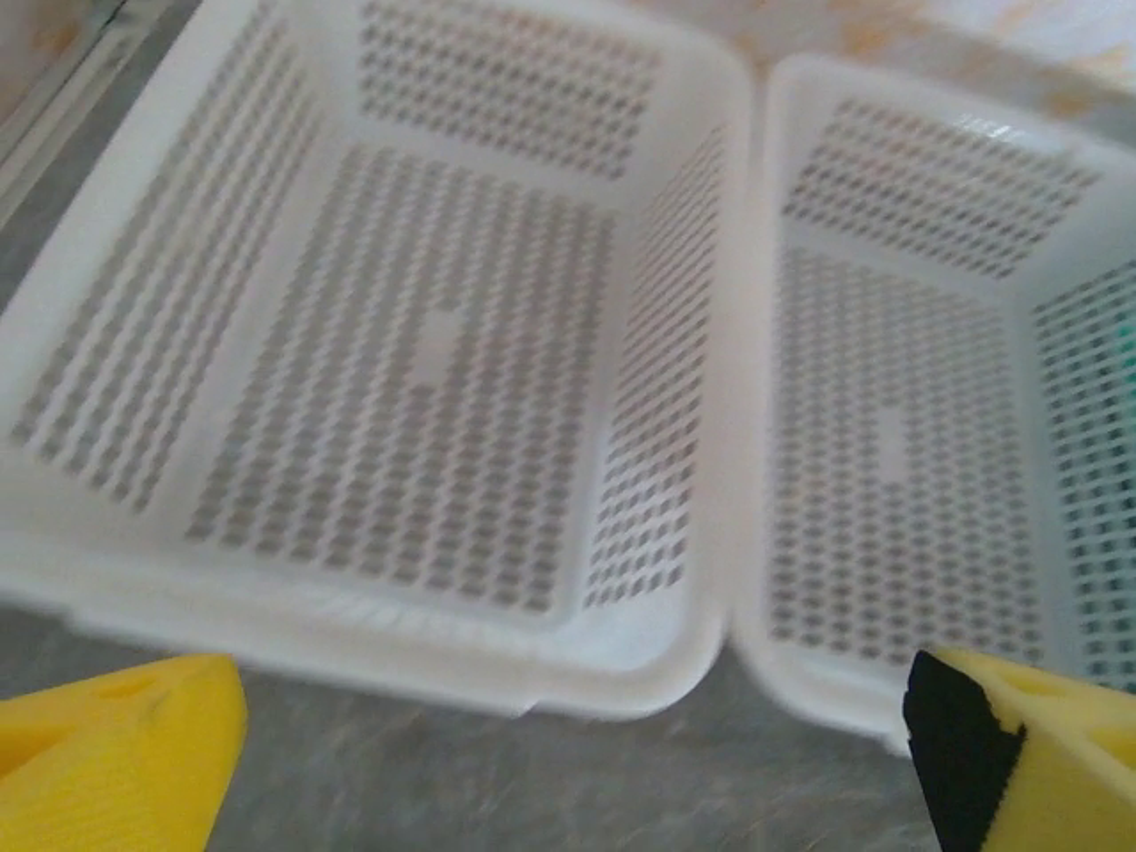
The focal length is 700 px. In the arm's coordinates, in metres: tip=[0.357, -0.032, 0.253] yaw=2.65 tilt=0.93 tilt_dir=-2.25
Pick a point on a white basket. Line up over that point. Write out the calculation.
White basket: pixel (948, 416)
Going straight down, the gripper lands at: (443, 742)
Gap right in the picture ≈ 0.291 m
Gap up in the picture ≈ 0.182 m
Picture right, in the arm's axes = (cos(yaw), sin(yaw)) = (cos(2.65), sin(2.65)) = (-0.882, 0.472)
Picture up, in the arm's axes = (-sin(yaw), cos(yaw)) = (-0.472, -0.882)
Move = gap right * picture right + gap up * picture up = 0.291 * (-0.882, 0.472) + 0.182 * (-0.472, -0.882) = (-0.343, -0.023) m
Goal = tip + move = (0.357, -0.032) + (-0.343, -0.023) = (0.014, -0.055) m
Distance to move = sqrt((-0.343)^2 + (-0.023)^2) = 0.344 m
Lined up already (within 0.02 m)? 0.344 >= 0.02, so no
